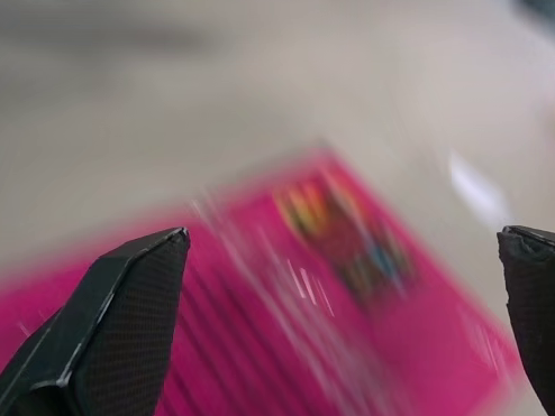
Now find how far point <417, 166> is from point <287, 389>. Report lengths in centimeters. 17.1
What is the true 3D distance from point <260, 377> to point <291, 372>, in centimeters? 1.2
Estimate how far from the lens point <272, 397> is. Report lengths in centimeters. 15.4
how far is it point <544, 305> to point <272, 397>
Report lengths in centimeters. 10.3
